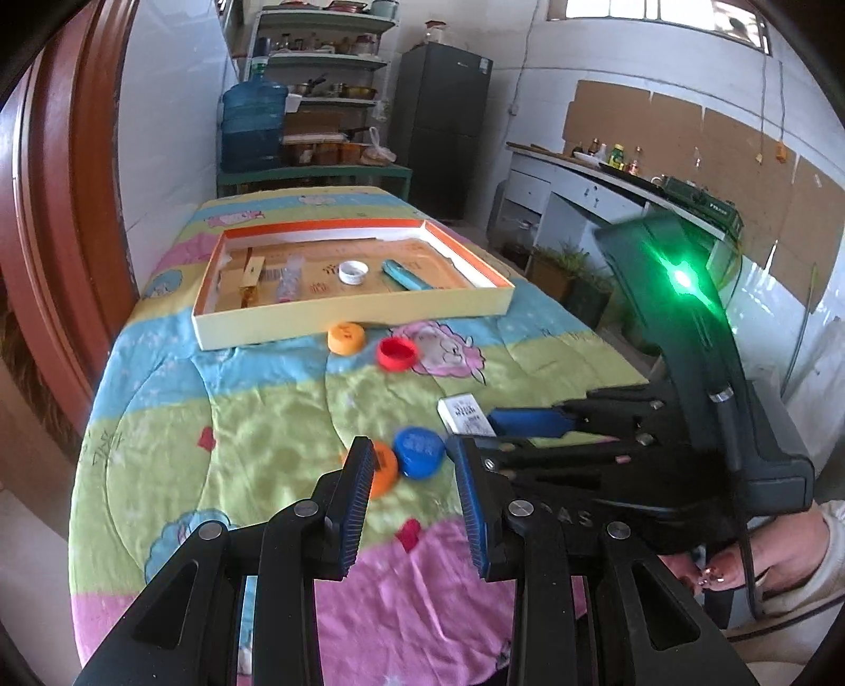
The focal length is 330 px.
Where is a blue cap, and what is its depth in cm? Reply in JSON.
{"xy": [418, 448], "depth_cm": 17.5}
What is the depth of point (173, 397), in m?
0.181
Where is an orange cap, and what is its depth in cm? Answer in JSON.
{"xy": [347, 339], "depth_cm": 24.3}
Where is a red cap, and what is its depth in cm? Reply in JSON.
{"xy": [397, 353], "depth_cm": 25.0}
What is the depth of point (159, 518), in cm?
11.8
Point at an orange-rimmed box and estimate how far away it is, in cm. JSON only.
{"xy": [488, 296], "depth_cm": 30.7}
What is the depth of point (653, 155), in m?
1.098
